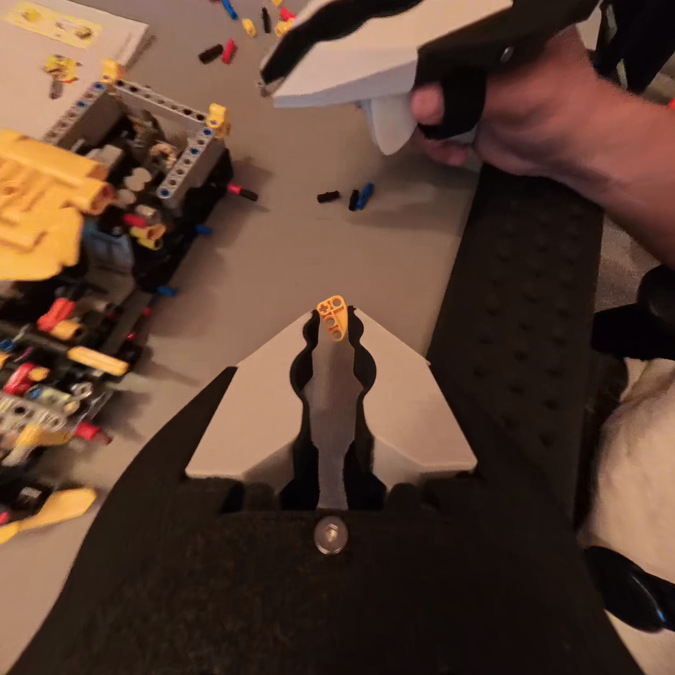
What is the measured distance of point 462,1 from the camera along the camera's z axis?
11.5cm

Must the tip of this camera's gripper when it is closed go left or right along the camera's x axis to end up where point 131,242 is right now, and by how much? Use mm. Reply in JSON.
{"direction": "left", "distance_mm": 107}

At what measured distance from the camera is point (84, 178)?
0.119m

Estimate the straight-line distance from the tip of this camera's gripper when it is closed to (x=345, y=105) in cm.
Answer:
20.4

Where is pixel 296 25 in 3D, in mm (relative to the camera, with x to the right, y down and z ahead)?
(-18, -138, 125)

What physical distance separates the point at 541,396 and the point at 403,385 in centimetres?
13.3

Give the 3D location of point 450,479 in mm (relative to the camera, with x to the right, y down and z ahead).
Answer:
(25, 31, 63)

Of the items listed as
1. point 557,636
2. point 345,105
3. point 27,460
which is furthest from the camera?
point 345,105

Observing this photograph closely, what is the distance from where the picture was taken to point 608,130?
0.172 metres

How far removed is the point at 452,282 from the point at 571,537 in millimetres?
167

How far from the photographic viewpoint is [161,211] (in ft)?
0.527

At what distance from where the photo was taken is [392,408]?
0.080m

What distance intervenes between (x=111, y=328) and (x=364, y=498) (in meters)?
0.170

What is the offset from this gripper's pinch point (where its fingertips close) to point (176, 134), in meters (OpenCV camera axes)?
(-0.120, -0.136, 0.058)

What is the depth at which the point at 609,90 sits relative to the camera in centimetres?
16.4

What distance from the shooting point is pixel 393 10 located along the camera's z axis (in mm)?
134

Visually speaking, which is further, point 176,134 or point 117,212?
point 176,134

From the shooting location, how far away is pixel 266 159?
215mm

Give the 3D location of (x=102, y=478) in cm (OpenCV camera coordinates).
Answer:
(-12.0, 7.2, 14.5)

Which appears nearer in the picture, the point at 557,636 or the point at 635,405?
the point at 557,636

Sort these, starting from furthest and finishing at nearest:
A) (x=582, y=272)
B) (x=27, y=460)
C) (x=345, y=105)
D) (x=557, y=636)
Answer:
(x=345, y=105)
(x=582, y=272)
(x=27, y=460)
(x=557, y=636)

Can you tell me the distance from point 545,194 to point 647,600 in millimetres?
249

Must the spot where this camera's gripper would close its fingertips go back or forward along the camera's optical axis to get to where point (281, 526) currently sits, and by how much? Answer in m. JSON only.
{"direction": "back", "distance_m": 0.102}

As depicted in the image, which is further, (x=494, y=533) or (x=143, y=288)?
(x=143, y=288)

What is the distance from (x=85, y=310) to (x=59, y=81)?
0.193 metres

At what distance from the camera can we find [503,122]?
167 millimetres

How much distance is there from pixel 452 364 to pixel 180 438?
0.486 feet
